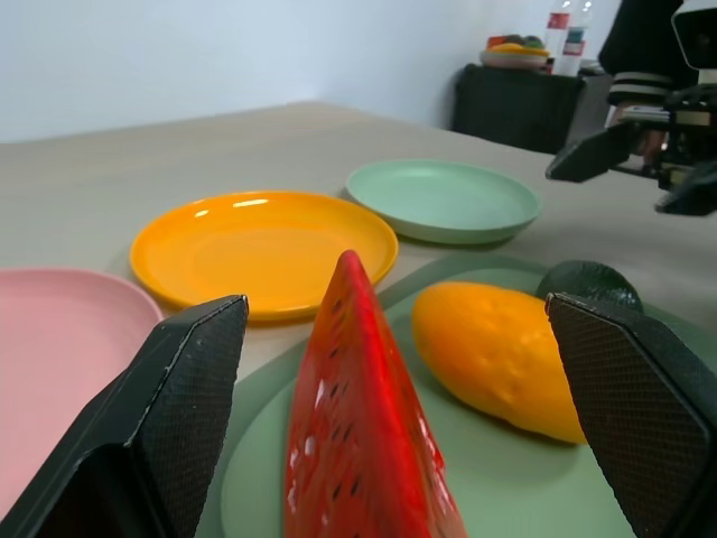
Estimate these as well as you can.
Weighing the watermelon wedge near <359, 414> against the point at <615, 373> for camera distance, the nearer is the point at <615, 373>.
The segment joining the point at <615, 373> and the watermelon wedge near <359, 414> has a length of 69 mm.
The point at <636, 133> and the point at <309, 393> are 257 mm apart.
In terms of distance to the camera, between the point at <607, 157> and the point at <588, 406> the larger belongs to the point at <607, 157>.
